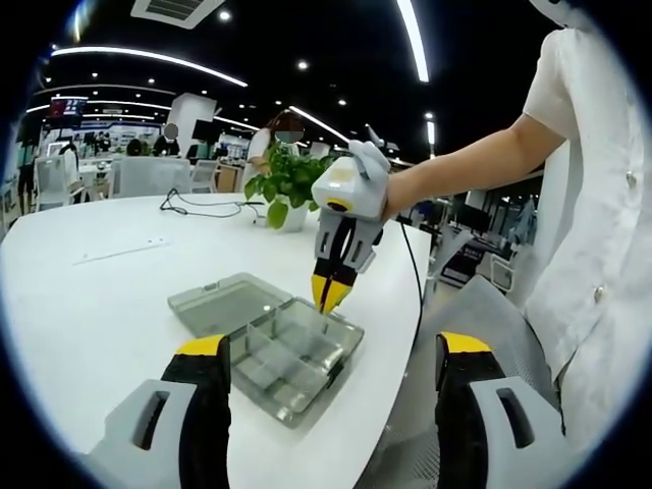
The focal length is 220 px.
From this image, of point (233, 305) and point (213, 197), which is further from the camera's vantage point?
point (213, 197)

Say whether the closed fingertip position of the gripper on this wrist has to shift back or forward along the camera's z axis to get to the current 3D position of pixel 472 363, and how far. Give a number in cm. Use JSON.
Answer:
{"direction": "back", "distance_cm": 4.8}

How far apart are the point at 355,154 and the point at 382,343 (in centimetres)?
28.5

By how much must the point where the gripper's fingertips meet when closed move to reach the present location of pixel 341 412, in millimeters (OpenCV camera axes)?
(9, 130, 69)

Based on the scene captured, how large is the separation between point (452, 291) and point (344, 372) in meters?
2.770

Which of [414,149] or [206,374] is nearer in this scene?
[206,374]

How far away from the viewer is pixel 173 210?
0.654m

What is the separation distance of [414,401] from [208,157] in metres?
4.167

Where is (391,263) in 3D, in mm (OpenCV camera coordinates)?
(208, 70, 715)

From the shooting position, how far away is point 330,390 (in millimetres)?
213

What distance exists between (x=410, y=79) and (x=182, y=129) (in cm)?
507.9

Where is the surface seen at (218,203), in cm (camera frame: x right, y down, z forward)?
(-53.5, -18.9, 91.3)

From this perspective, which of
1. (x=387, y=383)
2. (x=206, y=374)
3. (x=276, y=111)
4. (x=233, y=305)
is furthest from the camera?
(x=276, y=111)

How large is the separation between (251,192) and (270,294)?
44.8 centimetres

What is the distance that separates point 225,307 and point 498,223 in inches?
217.17

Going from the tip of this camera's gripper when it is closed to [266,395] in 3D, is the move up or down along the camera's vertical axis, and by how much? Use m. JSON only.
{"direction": "down", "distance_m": 0.077}

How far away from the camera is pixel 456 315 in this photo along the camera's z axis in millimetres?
300

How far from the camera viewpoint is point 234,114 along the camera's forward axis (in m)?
4.793

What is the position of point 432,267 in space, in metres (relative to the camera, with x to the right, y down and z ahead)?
(0.743, 0.180, 1.445)

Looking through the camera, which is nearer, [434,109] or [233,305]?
[233,305]

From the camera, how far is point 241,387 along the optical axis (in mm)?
181

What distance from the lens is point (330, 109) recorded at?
14.782 ft

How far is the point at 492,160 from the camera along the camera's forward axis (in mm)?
216

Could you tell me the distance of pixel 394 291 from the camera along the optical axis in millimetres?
513

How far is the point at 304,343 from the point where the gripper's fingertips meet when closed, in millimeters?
190

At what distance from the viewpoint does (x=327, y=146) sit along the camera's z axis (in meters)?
5.340

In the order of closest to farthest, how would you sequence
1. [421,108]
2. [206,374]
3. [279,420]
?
[206,374] < [279,420] < [421,108]
